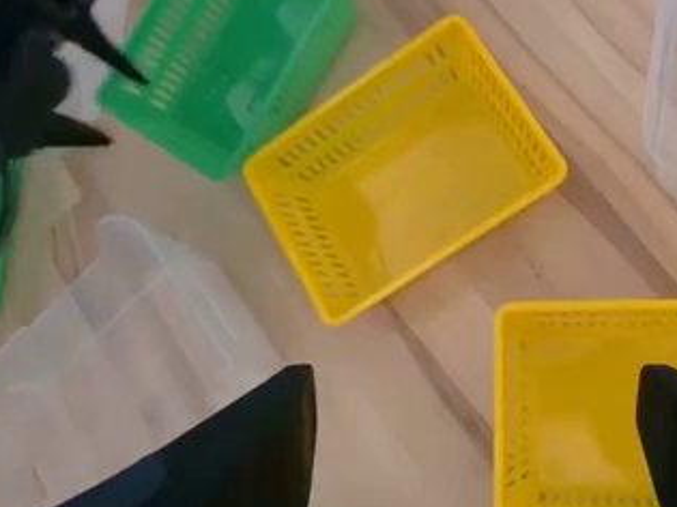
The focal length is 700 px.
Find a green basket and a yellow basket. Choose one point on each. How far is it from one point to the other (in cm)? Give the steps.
Green basket: at (246, 22), depth ≈ 48.1 cm
Yellow basket: at (418, 160), depth ≈ 43.6 cm
Gap across the image ≈ 15.8 cm
Depth gap = 48.1 − 43.6 = 4.5 cm
Distance = √(gap across the image² + depth gap²) = √(15.8² + 4.5²) = 16.4 cm
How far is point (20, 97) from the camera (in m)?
0.284
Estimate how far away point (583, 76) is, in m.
0.416
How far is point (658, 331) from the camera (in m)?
0.376
